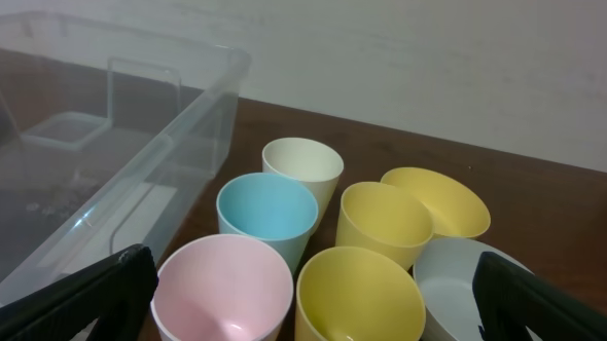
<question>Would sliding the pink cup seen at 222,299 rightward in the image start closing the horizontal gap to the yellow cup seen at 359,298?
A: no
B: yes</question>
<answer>B</answer>
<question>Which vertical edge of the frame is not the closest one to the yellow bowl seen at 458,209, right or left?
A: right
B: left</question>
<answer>B</answer>
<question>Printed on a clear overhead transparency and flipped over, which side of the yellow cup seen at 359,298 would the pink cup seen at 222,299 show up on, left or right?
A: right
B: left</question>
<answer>A</answer>
